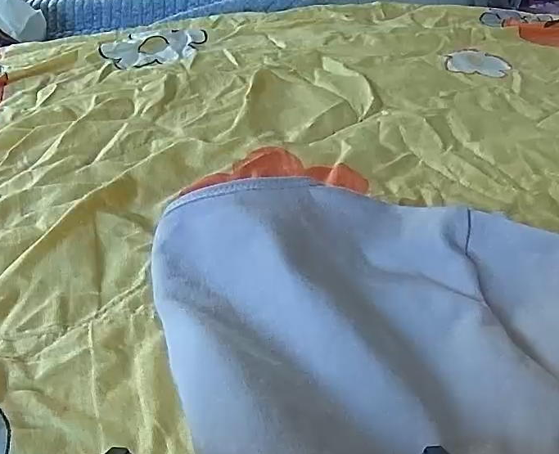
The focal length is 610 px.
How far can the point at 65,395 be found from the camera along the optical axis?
21.1 cm

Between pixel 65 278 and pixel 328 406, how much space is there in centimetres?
15.3

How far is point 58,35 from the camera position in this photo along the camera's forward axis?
29.58 inches

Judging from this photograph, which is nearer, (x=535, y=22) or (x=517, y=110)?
(x=517, y=110)

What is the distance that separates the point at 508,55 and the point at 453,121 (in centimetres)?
18.5

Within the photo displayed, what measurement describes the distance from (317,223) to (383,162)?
0.13 metres

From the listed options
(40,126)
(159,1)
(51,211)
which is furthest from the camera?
(159,1)

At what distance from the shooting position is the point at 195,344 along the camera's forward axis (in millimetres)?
185

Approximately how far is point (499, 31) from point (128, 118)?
39.1cm

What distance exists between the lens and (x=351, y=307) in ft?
0.66

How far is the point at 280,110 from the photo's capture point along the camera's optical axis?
0.42 meters

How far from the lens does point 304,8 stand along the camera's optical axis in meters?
0.63

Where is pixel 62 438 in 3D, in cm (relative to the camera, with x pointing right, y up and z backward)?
(-7.5, -7.1, -19.2)

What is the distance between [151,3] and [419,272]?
59.6 centimetres

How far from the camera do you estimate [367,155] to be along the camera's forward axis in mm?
358

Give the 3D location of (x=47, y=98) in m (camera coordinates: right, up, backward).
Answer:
(-0.186, 0.108, -0.466)

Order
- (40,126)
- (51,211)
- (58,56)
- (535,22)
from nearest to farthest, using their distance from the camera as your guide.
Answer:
(51,211)
(40,126)
(58,56)
(535,22)

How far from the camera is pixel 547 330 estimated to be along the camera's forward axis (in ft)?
0.66

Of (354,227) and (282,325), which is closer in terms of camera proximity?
(282,325)

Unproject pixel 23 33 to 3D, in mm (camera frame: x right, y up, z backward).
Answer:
(-310, 245, -682)

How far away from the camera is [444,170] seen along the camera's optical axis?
13.72 inches

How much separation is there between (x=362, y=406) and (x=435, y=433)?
0.02 metres

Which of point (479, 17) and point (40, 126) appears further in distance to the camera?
point (479, 17)
